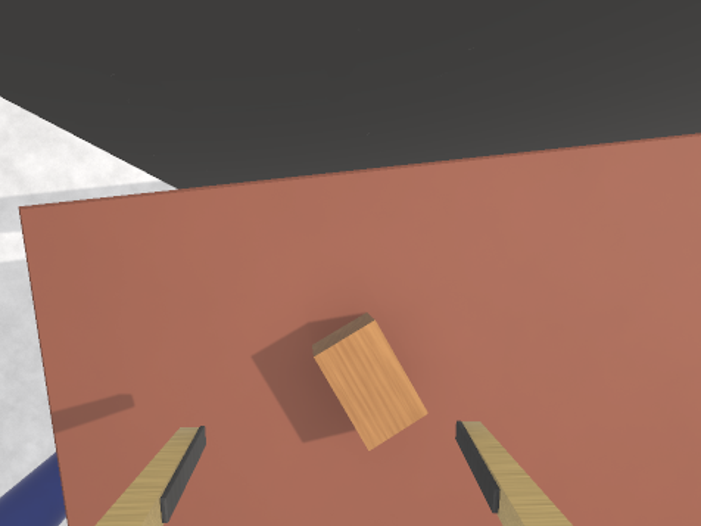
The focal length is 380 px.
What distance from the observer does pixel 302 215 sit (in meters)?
0.205

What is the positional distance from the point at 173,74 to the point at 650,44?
11.53 inches

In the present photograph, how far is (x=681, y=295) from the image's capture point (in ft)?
0.779

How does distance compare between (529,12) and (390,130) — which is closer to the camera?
(529,12)

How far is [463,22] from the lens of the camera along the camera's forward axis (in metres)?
0.189

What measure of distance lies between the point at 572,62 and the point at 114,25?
270 millimetres

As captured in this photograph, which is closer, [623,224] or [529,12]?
[529,12]

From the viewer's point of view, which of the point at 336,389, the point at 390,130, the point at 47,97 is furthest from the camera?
the point at 390,130

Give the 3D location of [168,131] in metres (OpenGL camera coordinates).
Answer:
(-0.138, 0.098, -0.283)

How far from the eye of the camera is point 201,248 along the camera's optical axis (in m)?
0.198

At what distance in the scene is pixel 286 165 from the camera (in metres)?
0.444

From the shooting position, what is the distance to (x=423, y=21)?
183 millimetres

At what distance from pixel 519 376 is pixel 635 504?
0.364 ft

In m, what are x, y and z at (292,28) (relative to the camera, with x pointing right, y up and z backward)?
(-0.027, 0.108, -0.174)

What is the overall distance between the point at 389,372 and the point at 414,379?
34 mm

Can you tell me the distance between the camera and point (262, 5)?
15.4cm

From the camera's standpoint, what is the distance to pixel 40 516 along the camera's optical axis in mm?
521

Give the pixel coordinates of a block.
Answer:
(368, 380)
